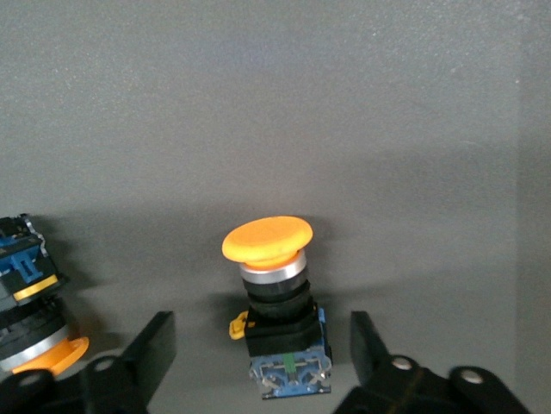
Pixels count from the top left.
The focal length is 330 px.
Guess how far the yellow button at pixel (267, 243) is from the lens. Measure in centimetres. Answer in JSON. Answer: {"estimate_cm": 14.0}
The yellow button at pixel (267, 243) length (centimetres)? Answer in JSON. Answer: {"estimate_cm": 3.9}
